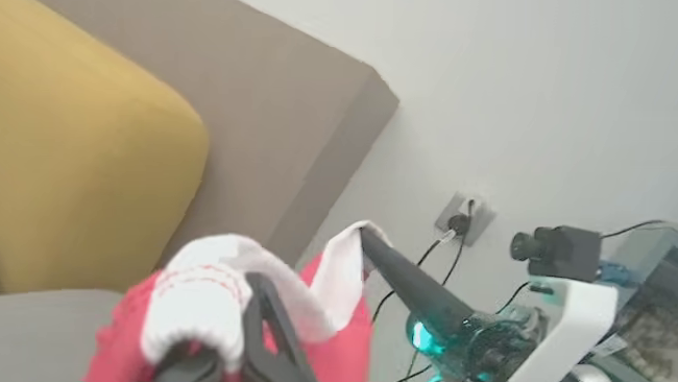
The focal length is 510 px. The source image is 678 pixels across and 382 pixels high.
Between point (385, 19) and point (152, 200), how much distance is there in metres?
0.698

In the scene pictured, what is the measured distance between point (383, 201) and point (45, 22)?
778 millimetres

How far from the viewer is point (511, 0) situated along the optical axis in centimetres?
118.0

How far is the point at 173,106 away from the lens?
2.753ft

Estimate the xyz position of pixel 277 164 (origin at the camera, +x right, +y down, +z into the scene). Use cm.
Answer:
(-12.0, -5.3, 100.9)

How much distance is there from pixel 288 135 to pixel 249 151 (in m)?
0.086

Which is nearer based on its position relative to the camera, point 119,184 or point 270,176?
point 119,184

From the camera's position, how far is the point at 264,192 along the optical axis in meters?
1.010

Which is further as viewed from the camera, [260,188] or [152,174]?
[260,188]

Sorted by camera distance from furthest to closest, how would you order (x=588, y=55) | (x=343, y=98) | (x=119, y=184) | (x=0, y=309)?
(x=588, y=55) → (x=343, y=98) → (x=119, y=184) → (x=0, y=309)

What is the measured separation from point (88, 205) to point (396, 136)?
0.691 metres

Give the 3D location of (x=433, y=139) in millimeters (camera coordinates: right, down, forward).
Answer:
(195, -108, 1177)

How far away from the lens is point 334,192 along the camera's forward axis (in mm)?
1127

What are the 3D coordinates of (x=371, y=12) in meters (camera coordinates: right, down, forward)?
(0.068, -0.409, 1.257)

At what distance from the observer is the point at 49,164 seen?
0.780 metres

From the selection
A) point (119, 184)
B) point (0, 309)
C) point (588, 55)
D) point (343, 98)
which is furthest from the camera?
point (588, 55)

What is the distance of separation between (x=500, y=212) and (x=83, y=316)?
830mm

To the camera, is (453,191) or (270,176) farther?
(453,191)

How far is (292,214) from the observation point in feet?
3.324

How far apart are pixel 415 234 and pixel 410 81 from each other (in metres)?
0.337

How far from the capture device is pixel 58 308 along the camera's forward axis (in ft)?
1.968

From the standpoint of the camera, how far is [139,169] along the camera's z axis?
0.799 meters

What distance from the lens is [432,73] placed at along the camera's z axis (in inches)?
47.23
